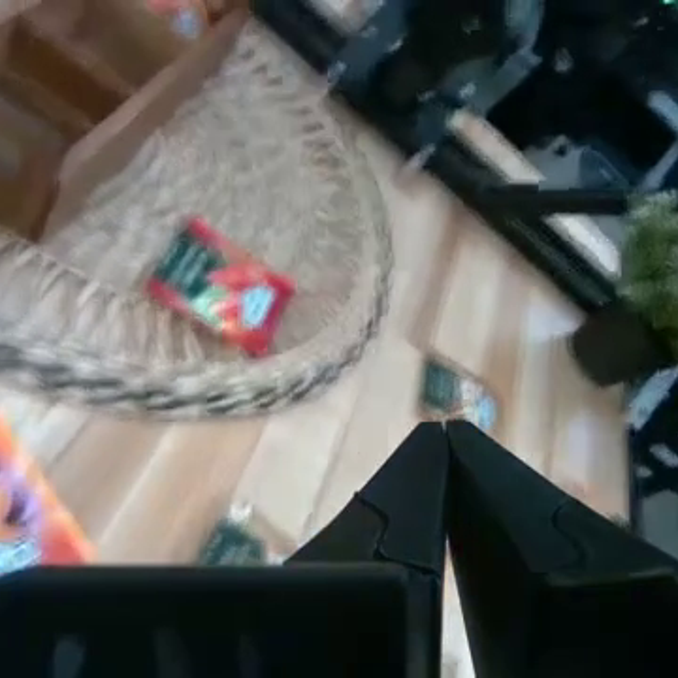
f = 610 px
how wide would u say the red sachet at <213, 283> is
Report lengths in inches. 2.9 inches
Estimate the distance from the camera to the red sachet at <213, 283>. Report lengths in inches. 13.9 inches
